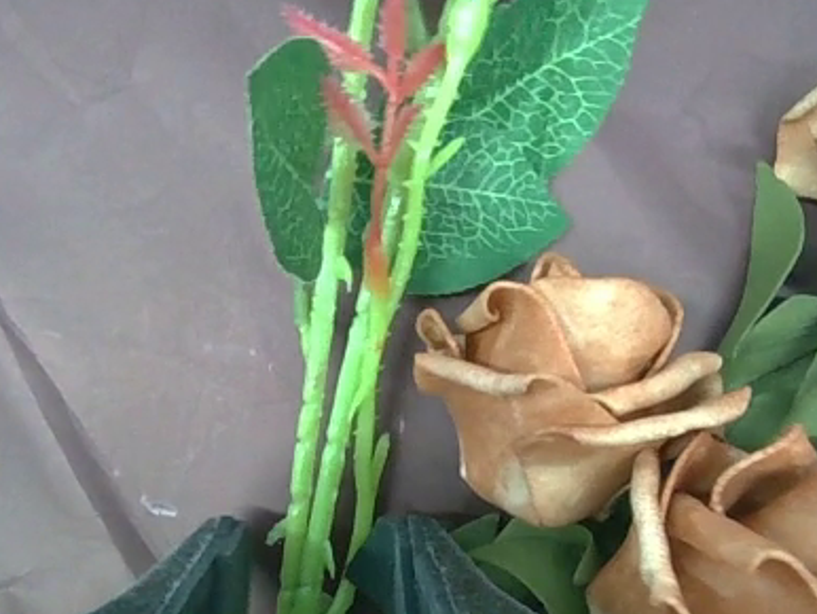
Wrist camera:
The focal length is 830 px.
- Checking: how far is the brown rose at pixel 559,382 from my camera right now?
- About 10.5 cm.
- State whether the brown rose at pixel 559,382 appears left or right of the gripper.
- Right.
